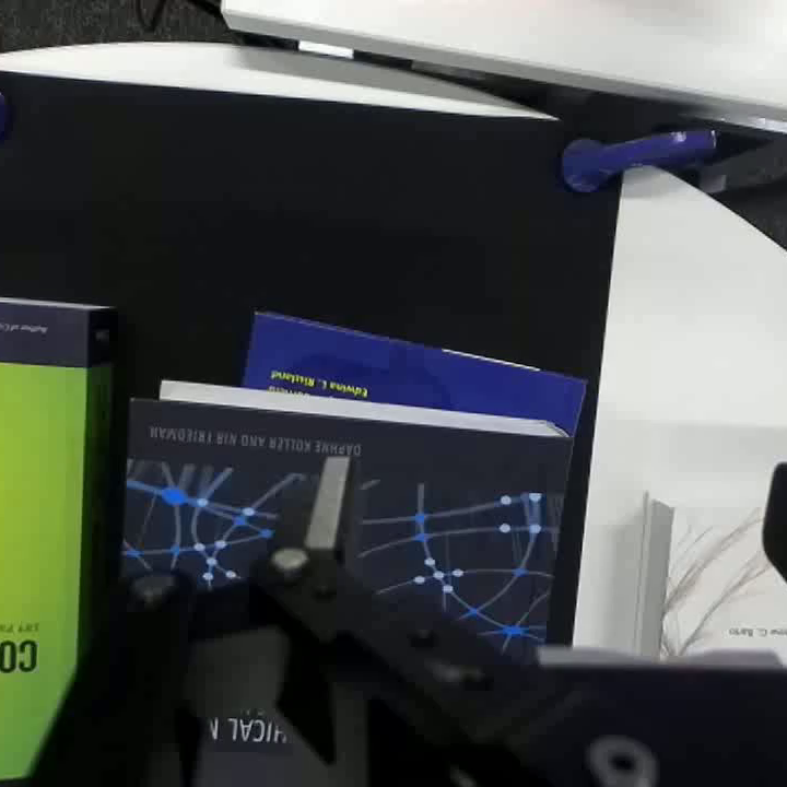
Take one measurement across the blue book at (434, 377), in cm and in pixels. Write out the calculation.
Actual size ≈ 18.5 cm
Edge pixels: (249, 349), (583, 400)
Size in pixels = √((583 - 249)² + (400 - 349)²) = 338 px
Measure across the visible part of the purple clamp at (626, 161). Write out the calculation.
Actual size ≈ 8.4 cm
Edge pixels: (562, 167), (708, 155)
Size in pixels = √((708 - 562)² + (167 - 155)²) = 146 px
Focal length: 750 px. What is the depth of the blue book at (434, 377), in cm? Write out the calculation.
Distance = focal length · actual size / size in pixels = 750 · 18.5 / 338 = 41.1 cm
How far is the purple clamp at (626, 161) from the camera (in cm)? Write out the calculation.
Distance = focal length · actual size / size in pixels = 750 · 8.4 / 146 = 43.2 cm
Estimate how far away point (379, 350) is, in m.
0.401
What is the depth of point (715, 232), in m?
0.443
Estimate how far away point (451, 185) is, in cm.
42.7
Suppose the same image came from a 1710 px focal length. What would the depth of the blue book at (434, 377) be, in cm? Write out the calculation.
Distance = focal length · actual size / size in pixels = 1710 · 18.5 / 338 = 93.6 cm
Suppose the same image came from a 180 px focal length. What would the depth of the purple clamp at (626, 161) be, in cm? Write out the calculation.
Distance = focal length · actual size / size in pixels = 180 · 8.4 / 146 = 10.4 cm
